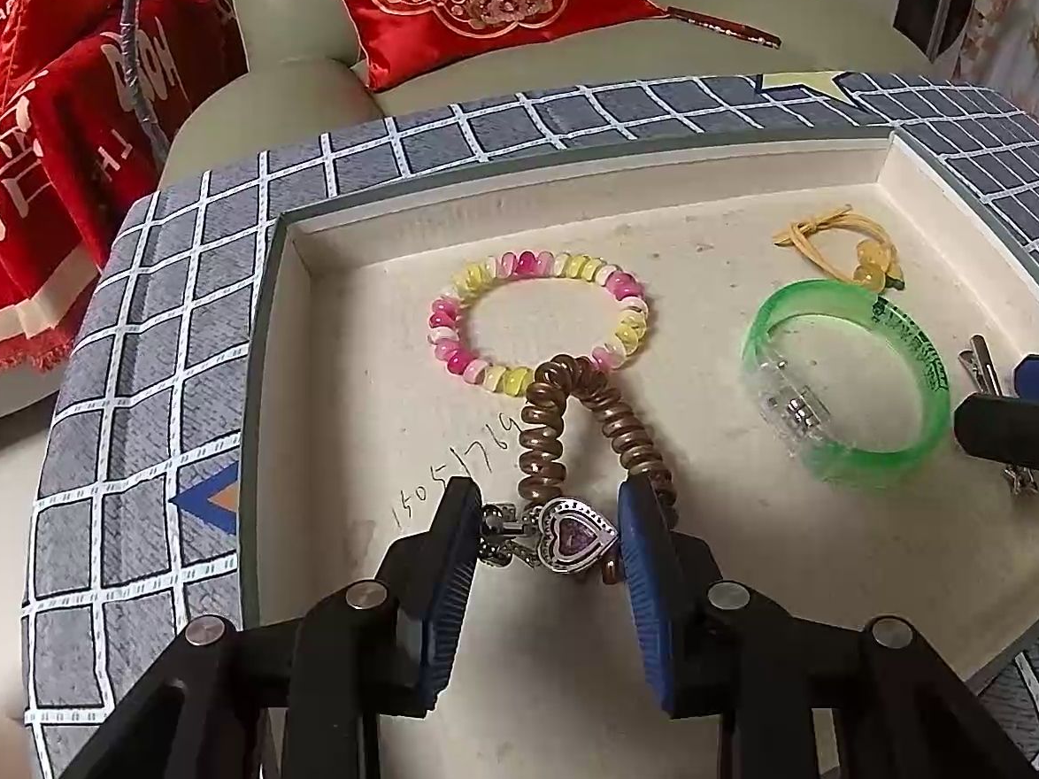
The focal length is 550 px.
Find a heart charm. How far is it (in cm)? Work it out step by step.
Pixel: (578, 536)
Edges: (541, 507), (595, 561)
Size in pixels = sqrt((595 - 541)^2 + (561 - 507)^2) = 76 px
Real size ≈ 1.9 cm
Depth = focal length * real size / size in pixels = 550 * 1.9 / 76 = 13.8 cm
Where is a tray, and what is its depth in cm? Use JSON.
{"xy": [543, 767], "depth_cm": 10.2}
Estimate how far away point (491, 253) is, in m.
0.209
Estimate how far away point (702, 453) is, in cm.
15.3
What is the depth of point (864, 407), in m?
0.159
